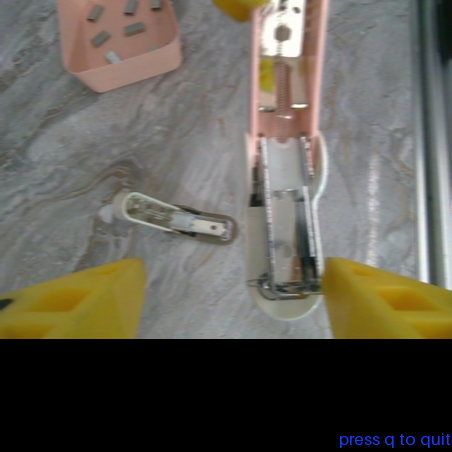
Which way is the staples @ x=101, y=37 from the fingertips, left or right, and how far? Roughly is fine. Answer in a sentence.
The arm's lateral step to align the jaws with the staples @ x=101, y=37 is 17 centimeters left.

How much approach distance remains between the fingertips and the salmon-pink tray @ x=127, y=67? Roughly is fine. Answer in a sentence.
In the gripper's forward direction, the gap from the tips to the salmon-pink tray @ x=127, y=67 measures 25 centimeters.

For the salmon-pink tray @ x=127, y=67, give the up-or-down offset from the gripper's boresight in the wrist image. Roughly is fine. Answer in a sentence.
In the gripper's frame, the salmon-pink tray @ x=127, y=67 sits relative to its pointing line, up or down, at 4 centimeters up.

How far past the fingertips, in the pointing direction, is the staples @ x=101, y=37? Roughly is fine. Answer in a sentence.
Measured along the approach axis, the fingertips are short of the staples @ x=101, y=37 by 33 centimeters.

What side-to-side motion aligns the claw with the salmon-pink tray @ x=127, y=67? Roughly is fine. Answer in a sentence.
The TCP must translate sideways to align with the salmon-pink tray @ x=127, y=67, by 12 centimeters left.

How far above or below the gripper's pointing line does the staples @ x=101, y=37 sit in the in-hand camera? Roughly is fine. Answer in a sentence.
In the tool frame, the up-or-down offset from the tool line to the staples @ x=101, y=37 is 7 centimeters up.

